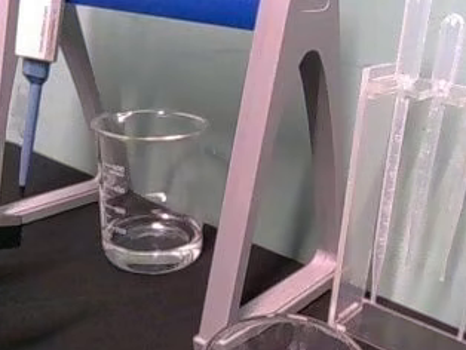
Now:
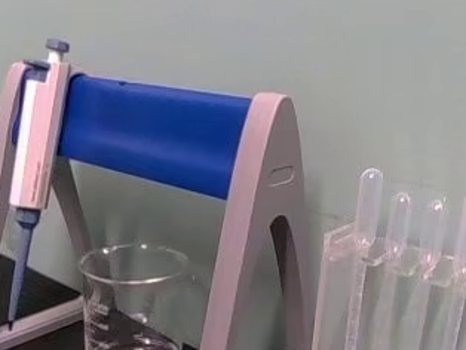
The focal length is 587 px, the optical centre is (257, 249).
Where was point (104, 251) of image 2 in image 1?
[119, 116]
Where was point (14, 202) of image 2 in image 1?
[20, 54]
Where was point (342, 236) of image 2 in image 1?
[382, 71]
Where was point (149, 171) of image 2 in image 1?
[166, 6]
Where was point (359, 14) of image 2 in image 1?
out of view
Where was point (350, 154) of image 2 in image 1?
out of view
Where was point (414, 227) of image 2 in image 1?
out of view
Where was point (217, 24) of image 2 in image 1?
out of view
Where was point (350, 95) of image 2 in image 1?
out of view
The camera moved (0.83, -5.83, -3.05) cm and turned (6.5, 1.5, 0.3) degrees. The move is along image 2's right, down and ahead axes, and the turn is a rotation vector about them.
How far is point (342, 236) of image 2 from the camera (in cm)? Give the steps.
In image 1: (382, 71)
Lens distortion: small
Without the rotation = (382, 71) rotated by (-6.5, -1.5, -0.3) degrees = (362, 142)
Shift in y = 142 − 236 = -94 px
Pixels from centre = 142 − 249 = -107 px
Depth = (focal length × move down − pixels from centre × move ahead) / shift = (587 × (-5.83) − (-107) × (-3.05)) / (-94) = (-3422.21 − 326.35) / (-94) = -3748.56 / (-94) = 39.9 cm
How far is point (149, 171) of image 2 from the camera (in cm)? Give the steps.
In image 1: (166, 6)
Lens distortion: small
Without the rotation = (166, 6) rotated by (-6.5, -1.5, -0.3) degrees = (153, 80)
Shift in y = 80 − 171 = -91 px
Pixels from centre = 80 − 249 = -169 px
Depth = (focal length × move down − pixels from centre × move ahead) / shift = (587 × (-5.83) − (-169) × (-3.05)) / (-91) = (-3422.21 − 515.45) / (-91) = -3937.66 / (-91) = 43.3 cm
